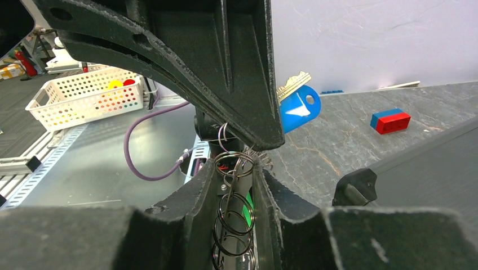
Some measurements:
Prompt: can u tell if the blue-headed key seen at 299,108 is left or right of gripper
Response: Right, judging by the image.

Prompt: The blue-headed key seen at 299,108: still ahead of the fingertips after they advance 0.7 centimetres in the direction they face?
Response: yep

